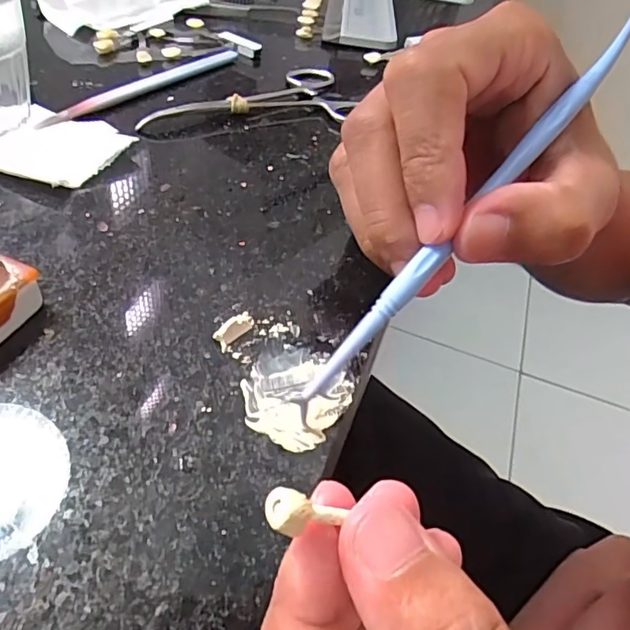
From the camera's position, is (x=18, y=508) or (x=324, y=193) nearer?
(x=18, y=508)

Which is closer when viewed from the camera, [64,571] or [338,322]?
[64,571]

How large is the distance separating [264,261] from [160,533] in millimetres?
97

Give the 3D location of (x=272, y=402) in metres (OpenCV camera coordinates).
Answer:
(-0.012, 0.024, 0.145)

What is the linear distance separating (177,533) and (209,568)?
0.010m

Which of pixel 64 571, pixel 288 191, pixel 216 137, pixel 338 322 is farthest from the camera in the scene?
pixel 216 137

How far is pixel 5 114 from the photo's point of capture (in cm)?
21.8

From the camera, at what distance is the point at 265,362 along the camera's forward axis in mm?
154

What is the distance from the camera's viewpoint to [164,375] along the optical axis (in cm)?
14.5

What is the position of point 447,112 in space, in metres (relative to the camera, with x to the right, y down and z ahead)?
(0.032, -0.050, 0.133)

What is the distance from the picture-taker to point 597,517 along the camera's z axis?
579mm

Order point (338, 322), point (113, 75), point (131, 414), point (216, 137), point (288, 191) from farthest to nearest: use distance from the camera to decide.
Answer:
point (113, 75) → point (216, 137) → point (288, 191) → point (338, 322) → point (131, 414)

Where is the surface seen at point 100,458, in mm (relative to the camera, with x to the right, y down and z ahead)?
(-53, 35, 125)

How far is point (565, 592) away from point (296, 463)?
1.079ft

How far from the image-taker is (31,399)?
0.133 m

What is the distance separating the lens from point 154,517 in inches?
4.65

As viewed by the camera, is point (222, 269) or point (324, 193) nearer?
point (222, 269)

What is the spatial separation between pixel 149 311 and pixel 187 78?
177mm

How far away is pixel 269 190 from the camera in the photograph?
21.6cm

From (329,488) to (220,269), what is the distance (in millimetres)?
91

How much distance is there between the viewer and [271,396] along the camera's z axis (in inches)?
5.76

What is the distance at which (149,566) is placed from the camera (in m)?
0.111

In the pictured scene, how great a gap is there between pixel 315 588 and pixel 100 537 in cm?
4.8
